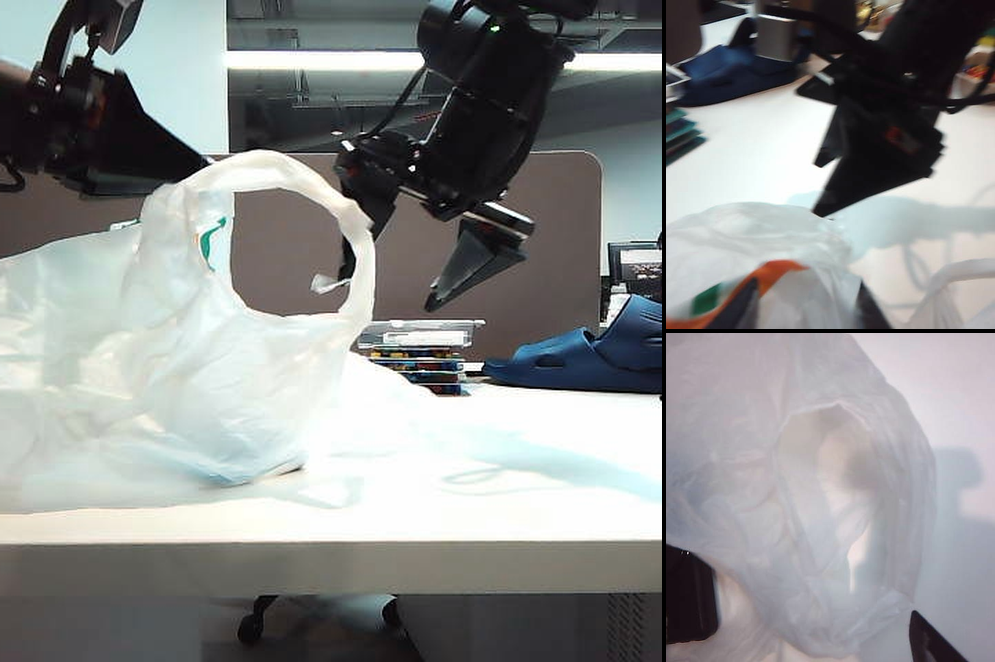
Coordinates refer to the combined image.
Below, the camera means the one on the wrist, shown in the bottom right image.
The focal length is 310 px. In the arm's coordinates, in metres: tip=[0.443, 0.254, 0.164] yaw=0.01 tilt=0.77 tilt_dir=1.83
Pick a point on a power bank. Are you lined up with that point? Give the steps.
Power bank: at (666, 590)
Going straight down, the gripper lands at: (845, 584)
Error right in the picture ~ -0.124 m
Error up in the picture ~ -0.007 m
Picture right, in the arm's axes = (cos(yaw), sin(yaw)) = (cos(0.01), sin(0.01)) = (1.000, 0.010)
Picture up, in the arm's axes = (-sin(yaw), cos(yaw)) = (-0.010, 1.000)
Move = error right * picture right + error up * picture up = -0.124 * (1.000, 0.010) + (-0.007) * (-0.010, 1.000) = (-0.124, -0.008) m
Target = tip + move = (0.443, 0.254) + (-0.124, -0.008) = (0.319, 0.246) m
Distance to move = sqrt((-0.124)**2 + (-0.008)**2) = 0.124 m
Lined up (within 0.02 m)? 0.124 >= 0.02, so no
